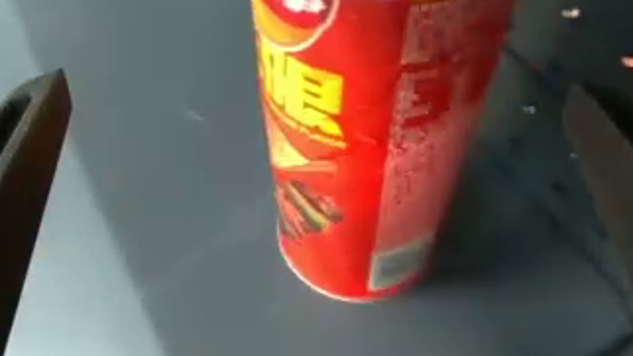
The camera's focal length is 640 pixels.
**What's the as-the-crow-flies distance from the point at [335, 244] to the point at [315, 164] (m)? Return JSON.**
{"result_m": 0.049}

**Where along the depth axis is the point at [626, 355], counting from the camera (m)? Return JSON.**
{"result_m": 0.255}

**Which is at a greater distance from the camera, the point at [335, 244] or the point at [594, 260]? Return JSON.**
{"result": "point at [594, 260]"}

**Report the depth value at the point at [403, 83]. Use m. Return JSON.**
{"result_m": 0.151}

